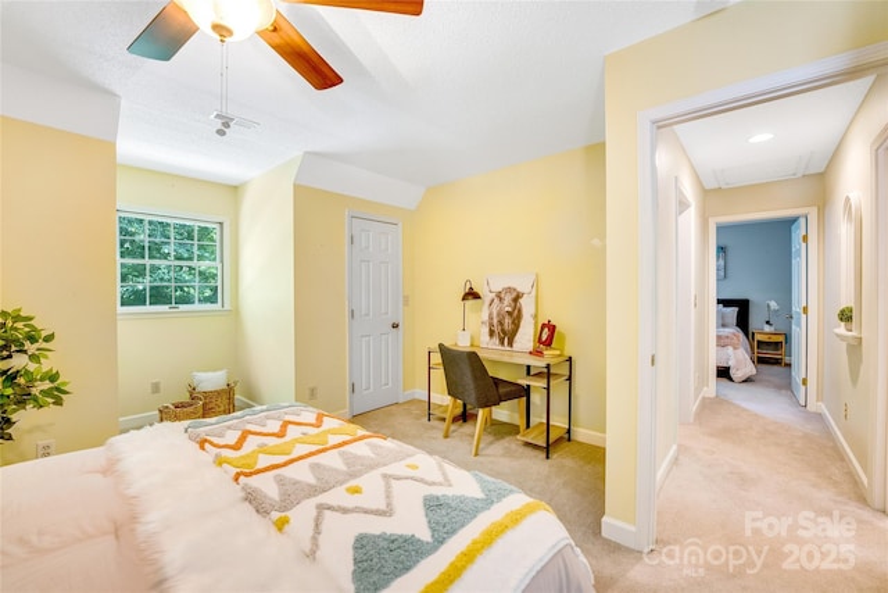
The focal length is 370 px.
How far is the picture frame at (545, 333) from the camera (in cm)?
315.3
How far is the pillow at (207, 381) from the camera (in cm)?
355.9
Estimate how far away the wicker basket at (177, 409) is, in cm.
309.4
